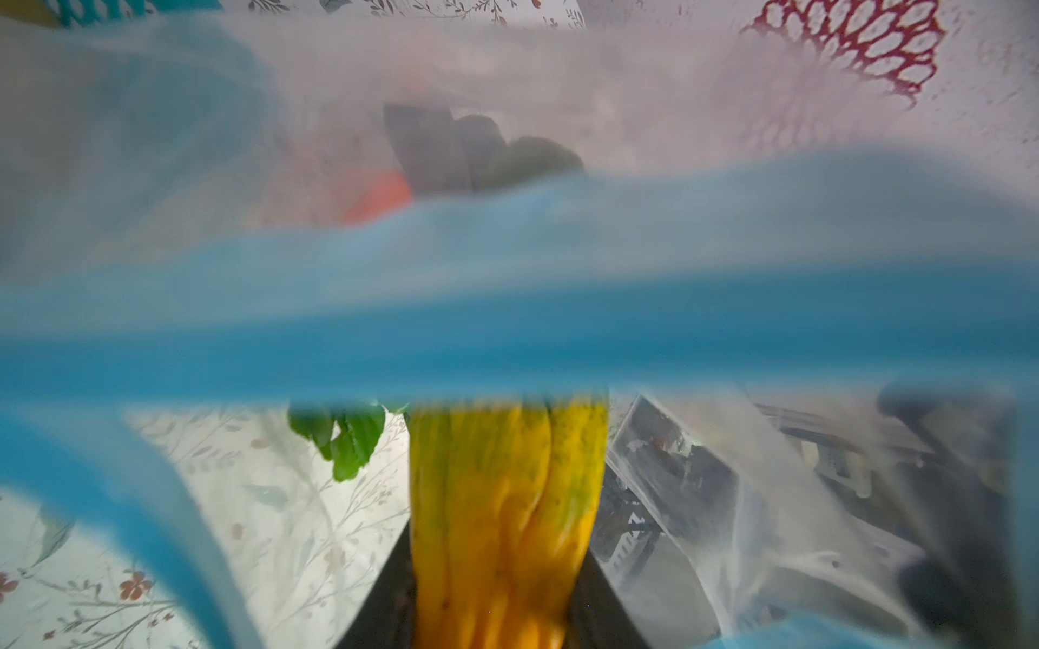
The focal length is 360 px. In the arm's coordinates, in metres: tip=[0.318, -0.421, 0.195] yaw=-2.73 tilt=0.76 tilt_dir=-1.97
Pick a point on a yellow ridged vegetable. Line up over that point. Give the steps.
Yellow ridged vegetable: pixel (501, 517)
Where the gripper would land: (324, 408)
Offset right in the image ≈ -0.013 m, after correcting for the viewing angle (in raw pixels, the point is right of the landing spot)
Offset up in the image ≈ 0.017 m, after correcting for the viewing angle (in raw pixels, the point is below the landing spot)
Image right, in the arm's axes = (cos(yaw), sin(yaw)) = (cos(-2.73), sin(-2.73)) = (-0.916, -0.400)
Image up, in the arm's axes = (-sin(yaw), cos(yaw)) = (0.400, -0.916)
Move = offset right × image right + offset up × image up = -0.013 × (-0.916, -0.400) + 0.017 × (0.400, -0.916) = (0.019, -0.010) m
New position = tip + move = (0.318, -0.421) + (0.019, -0.010) = (0.337, -0.431) m
Length of the move = √(0.019² + (-0.010)²) = 0.021 m
Lined up already (within 0.02 m)? 0.021 ≥ 0.02, so no
